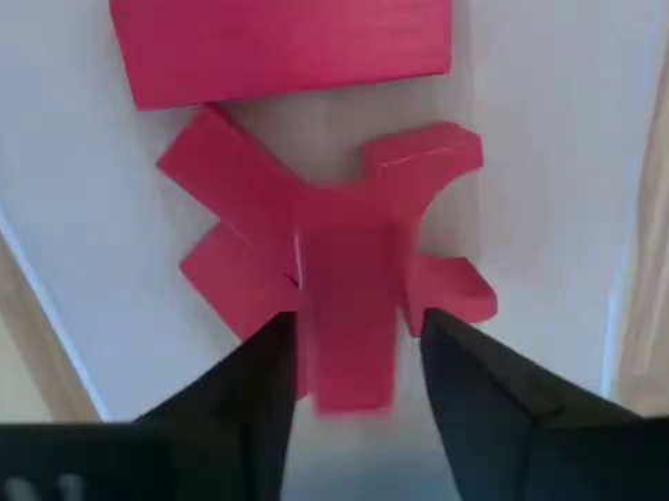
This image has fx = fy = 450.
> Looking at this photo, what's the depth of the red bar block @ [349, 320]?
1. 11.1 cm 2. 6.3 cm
1
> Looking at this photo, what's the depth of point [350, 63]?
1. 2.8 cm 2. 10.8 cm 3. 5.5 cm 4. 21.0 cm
2
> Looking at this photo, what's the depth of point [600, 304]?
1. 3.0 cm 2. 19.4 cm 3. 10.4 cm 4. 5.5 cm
2
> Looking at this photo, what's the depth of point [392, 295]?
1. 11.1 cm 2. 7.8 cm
1
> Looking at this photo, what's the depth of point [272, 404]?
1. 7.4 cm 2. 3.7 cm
1
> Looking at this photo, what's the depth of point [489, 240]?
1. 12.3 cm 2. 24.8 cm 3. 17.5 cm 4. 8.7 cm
3
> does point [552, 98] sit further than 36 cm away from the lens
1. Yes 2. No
2
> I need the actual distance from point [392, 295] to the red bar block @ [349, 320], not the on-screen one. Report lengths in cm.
1.2 cm.
